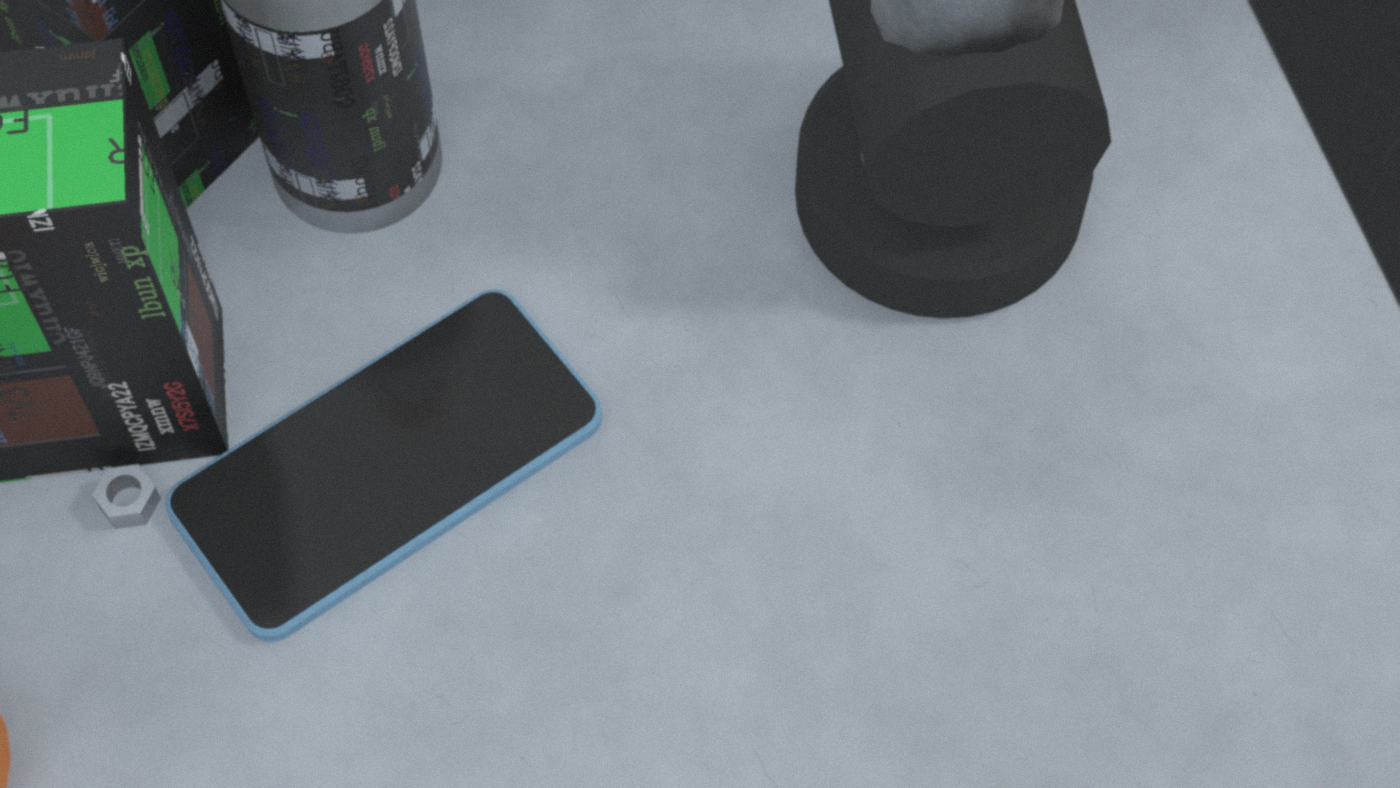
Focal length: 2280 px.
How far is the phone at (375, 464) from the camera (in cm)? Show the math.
Physical span ≈ 14.8 cm
Edges: (209, 575), (554, 347)
Span in pixels = √((554 - 209)² + (575 - 347)²) = 414 px
Distance from the camera = focal length × physical span / span in pixels = 2280 × 14.8 / 414 = 81.5 cm
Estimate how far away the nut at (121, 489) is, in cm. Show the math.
Physical span ≈ 2.5 cm
Edges: (106, 469), (146, 522)
Span in pixels = √((146 - 106)² + (522 - 469)²) = 66 px
Distance from the camera = focal length × physical span / span in pixels = 2280 × 2.5 / 66 = 86.4 cm
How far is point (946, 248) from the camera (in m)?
0.825
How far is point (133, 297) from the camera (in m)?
0.725
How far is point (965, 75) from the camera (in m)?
0.740
